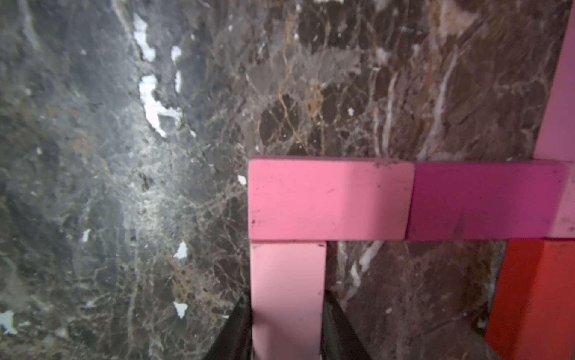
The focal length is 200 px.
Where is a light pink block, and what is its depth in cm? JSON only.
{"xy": [288, 290], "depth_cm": 8.1}
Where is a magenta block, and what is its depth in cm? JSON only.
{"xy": [485, 201], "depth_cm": 7.7}
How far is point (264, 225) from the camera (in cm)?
7.4
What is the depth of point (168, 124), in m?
0.080
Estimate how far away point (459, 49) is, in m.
0.080
